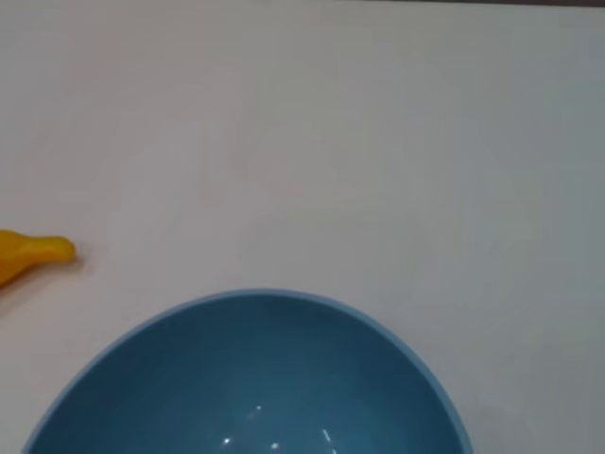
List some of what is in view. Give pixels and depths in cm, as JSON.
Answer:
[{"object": "bowl", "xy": [256, 377], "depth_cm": 24.7}]

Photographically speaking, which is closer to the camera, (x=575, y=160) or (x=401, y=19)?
(x=575, y=160)

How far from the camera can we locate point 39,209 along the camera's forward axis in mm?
379

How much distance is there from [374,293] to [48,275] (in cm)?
19.3

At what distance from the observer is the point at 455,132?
1.148 feet

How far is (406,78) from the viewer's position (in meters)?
0.40

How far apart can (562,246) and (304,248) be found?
13.0 cm

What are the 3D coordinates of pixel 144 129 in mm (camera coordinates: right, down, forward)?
(-119, -72, 415)

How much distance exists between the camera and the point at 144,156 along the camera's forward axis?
394 mm

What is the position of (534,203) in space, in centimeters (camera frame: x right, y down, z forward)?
(11.9, -1.3, 30.3)

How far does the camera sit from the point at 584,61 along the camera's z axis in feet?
1.21

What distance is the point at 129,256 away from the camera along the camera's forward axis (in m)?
0.34

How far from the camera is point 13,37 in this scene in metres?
0.56

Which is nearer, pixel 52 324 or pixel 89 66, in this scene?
pixel 52 324

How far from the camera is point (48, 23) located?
562 millimetres

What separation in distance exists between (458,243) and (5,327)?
0.820 feet

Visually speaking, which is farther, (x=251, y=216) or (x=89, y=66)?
(x=89, y=66)

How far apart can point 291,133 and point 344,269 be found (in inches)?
4.72
